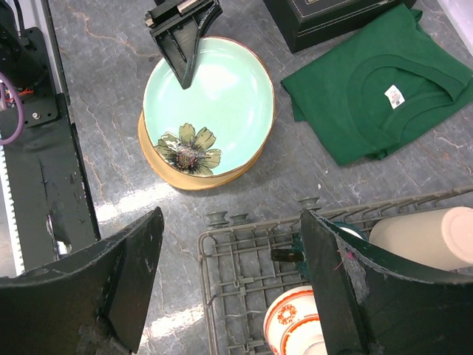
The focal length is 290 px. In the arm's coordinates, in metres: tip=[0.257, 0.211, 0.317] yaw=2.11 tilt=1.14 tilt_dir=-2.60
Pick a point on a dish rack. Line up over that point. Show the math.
Dish rack: pixel (242, 281)
Where the gripper would land: (234, 246)
Error right in the image ≈ 0.011 m
Error up in the image ≈ -0.051 m
Image right, in the arm's axes = (cos(yaw), sin(yaw)) = (cos(2.11), sin(2.11)) = (-0.513, 0.858)
Image up, in the arm's axes = (-sin(yaw), cos(yaw)) = (-0.858, -0.513)
Move = error right × image right + error up × image up = 0.011 × (-0.513, 0.858) + (-0.051) × (-0.858, -0.513) = (0.038, 0.036) m
Goal = tip + move = (0.257, 0.211) + (0.038, 0.036) = (0.295, 0.247) m
Distance to move = √(0.038² + 0.036²) = 0.052 m
Lined up before moving (within 0.02 m)? 0.052 ≥ 0.02, so no
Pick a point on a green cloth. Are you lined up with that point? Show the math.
Green cloth: pixel (337, 92)
Where the gripper would land: (234, 246)
Error right in the image ≈ 0.169 m
Error up in the image ≈ 0.243 m
Image right, in the arm's axes = (cos(yaw), sin(yaw)) = (cos(2.11), sin(2.11)) = (-0.513, 0.858)
Image up, in the arm's axes = (-sin(yaw), cos(yaw)) = (-0.858, -0.513)
Move = error right × image right + error up × image up = 0.169 × (-0.513, 0.858) + 0.243 × (-0.858, -0.513) = (-0.295, 0.020) m
Goal = tip + move = (0.257, 0.211) + (-0.295, 0.020) = (-0.038, 0.231) m
Distance to move = √((-0.295)² + 0.020²) = 0.296 m
Lined up (within 0.02 m)? 0.296 ≥ 0.02, so no
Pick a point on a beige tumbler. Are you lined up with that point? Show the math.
Beige tumbler: pixel (432, 238)
Where the gripper would land: (234, 246)
Error right in the image ≈ 0.219 m
Error up in the image ≈ 0.000 m
Image right, in the arm's axes = (cos(yaw), sin(yaw)) = (cos(2.11), sin(2.11)) = (-0.513, 0.858)
Image up, in the arm's axes = (-sin(yaw), cos(yaw)) = (-0.858, -0.513)
Move = error right × image right + error up × image up = 0.219 × (-0.513, 0.858) + 0.000 × (-0.858, -0.513) = (-0.112, 0.188) m
Goal = tip + move = (0.257, 0.211) + (-0.112, 0.188) = (0.145, 0.399) m
Distance to move = √((-0.112)² + 0.188²) = 0.219 m
Lined up (within 0.02 m)? 0.219 ≥ 0.02, so no
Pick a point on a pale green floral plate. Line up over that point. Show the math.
Pale green floral plate: pixel (208, 129)
Where the gripper would land: (234, 246)
Error right in the image ≈ -0.038 m
Error up in the image ≈ 0.168 m
Image right, in the arm's axes = (cos(yaw), sin(yaw)) = (cos(2.11), sin(2.11)) = (-0.513, 0.858)
Image up, in the arm's axes = (-sin(yaw), cos(yaw)) = (-0.858, -0.513)
Move = error right × image right + error up × image up = -0.038 × (-0.513, 0.858) + 0.168 × (-0.858, -0.513) = (-0.125, -0.119) m
Goal = tip + move = (0.257, 0.211) + (-0.125, -0.119) = (0.132, 0.092) m
Distance to move = √((-0.125)² + (-0.119)²) = 0.173 m
Lined up before moving (within 0.02 m)? 0.173 ≥ 0.02, so no
